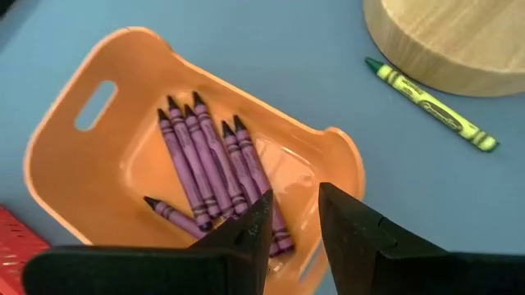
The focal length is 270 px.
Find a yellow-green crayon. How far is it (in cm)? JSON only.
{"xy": [431, 105], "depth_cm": 16.2}
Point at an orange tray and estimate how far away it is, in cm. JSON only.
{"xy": [98, 156], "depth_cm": 17.5}
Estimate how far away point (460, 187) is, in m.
0.156
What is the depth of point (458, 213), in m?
0.154
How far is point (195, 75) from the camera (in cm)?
16.2
